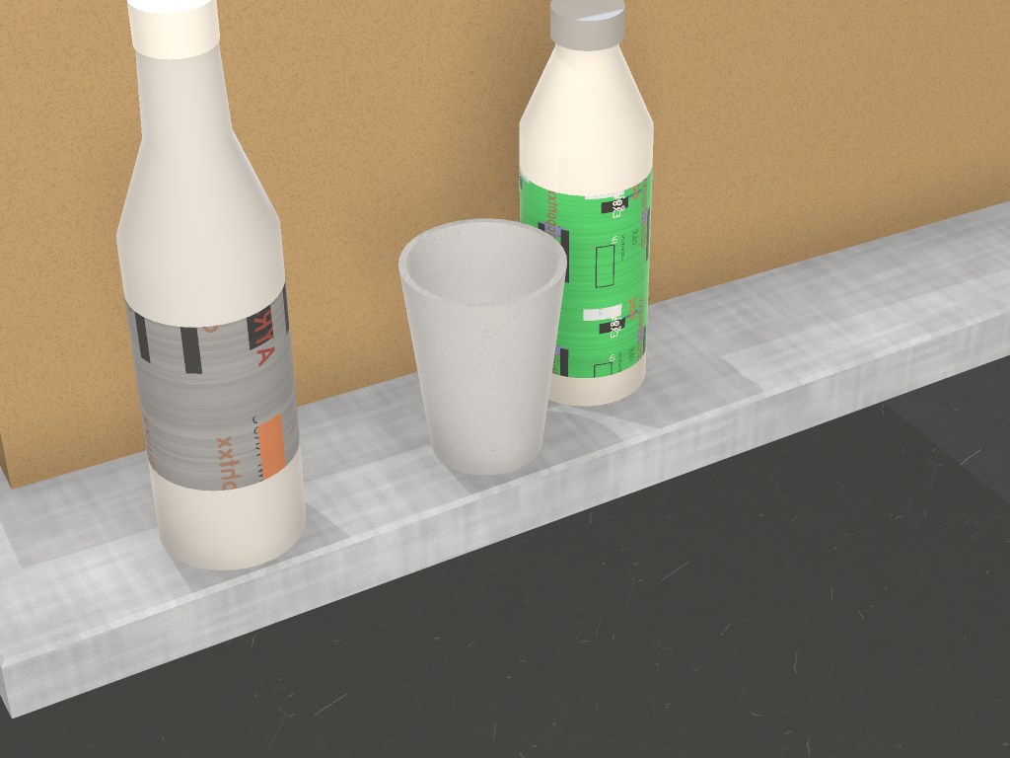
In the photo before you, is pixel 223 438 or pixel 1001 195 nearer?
pixel 223 438

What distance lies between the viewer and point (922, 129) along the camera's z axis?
0.96 metres

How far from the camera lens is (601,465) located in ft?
2.79

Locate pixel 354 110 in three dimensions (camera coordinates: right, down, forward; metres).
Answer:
(-0.061, -0.110, 0.811)

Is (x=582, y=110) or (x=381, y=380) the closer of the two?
(x=582, y=110)

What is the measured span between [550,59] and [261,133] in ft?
0.40

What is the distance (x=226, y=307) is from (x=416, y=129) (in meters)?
0.15

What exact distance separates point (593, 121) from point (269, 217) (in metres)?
0.15

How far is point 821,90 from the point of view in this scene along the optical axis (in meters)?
0.92

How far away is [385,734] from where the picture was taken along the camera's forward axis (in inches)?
71.32

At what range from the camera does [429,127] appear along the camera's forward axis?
32.77 inches

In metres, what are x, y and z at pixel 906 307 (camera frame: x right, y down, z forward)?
(0.189, -0.034, 0.936)

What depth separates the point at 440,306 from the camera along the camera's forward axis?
2.558ft

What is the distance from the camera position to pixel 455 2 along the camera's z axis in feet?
2.65

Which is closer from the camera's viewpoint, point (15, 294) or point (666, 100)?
point (15, 294)

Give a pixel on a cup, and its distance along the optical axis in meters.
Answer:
[484,343], 0.787 meters

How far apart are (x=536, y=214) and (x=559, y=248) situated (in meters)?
0.03

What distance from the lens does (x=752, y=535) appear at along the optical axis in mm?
2038
